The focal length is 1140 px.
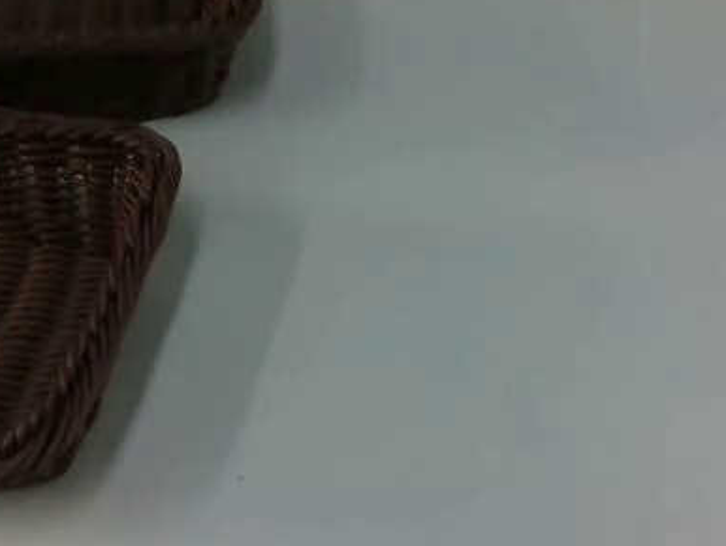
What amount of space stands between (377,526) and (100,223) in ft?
0.663

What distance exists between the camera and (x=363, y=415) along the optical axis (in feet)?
1.593

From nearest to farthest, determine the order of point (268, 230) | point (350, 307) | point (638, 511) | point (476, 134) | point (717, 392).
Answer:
point (638, 511), point (717, 392), point (350, 307), point (268, 230), point (476, 134)

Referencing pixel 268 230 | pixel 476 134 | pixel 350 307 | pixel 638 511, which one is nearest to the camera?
pixel 638 511

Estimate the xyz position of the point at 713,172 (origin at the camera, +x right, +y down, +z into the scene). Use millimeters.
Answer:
(176, -50, 581)

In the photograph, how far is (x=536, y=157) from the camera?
598mm

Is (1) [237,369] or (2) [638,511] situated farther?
(1) [237,369]

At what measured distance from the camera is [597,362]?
1.636 feet

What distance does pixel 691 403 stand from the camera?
47.9 centimetres

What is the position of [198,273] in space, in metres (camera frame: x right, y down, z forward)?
(-0.079, 0.001, 0.552)

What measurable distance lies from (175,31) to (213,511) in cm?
24.4

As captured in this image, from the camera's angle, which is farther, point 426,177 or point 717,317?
point 426,177

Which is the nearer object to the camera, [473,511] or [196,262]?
[473,511]

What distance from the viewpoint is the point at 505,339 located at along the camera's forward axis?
1.675ft

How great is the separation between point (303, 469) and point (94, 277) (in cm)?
14.4

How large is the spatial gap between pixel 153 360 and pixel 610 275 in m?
0.214

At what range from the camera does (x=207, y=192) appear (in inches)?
23.33

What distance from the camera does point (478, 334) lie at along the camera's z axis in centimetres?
51.4

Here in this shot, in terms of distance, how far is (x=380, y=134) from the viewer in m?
0.618

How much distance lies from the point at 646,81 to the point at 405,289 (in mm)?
202

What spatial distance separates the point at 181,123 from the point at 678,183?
0.868 feet

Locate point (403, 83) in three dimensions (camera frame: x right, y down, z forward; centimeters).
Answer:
(2.3, -10.4, 64.7)

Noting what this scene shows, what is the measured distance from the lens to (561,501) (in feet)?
1.471
